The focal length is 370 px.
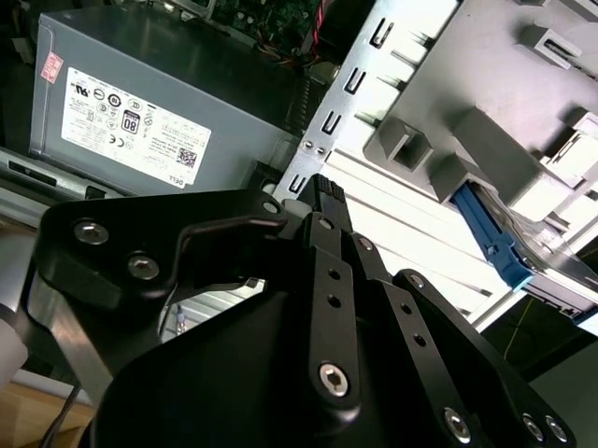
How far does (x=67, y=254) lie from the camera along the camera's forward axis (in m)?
0.067

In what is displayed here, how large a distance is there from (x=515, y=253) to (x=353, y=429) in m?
0.235

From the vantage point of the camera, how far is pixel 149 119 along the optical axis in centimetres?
19.9

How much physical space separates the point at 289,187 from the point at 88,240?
0.135 meters

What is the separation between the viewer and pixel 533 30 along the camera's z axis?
0.288 m

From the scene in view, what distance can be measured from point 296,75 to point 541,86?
0.213m

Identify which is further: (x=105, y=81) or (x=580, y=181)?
(x=580, y=181)

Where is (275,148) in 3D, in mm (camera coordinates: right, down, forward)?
(-12, -40, 203)

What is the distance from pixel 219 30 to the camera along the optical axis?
296 millimetres

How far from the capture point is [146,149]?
209mm

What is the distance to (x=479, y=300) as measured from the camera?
46.9cm

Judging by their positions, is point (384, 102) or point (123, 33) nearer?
point (123, 33)

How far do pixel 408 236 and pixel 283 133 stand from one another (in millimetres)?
269

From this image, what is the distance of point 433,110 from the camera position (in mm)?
337

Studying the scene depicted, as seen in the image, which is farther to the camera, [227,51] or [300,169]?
[227,51]

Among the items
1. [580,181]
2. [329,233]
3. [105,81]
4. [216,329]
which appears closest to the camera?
[216,329]

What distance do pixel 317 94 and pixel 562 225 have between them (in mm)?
266

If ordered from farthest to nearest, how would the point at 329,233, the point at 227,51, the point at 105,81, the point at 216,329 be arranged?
the point at 227,51 → the point at 105,81 → the point at 329,233 → the point at 216,329

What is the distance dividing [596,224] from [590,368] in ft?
5.512

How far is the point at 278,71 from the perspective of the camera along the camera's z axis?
0.286 meters

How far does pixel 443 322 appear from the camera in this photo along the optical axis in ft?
0.348

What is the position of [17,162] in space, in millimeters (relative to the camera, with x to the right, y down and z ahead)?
(-160, -34, 208)

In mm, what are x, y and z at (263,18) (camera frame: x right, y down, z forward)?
(-27, -161, 290)
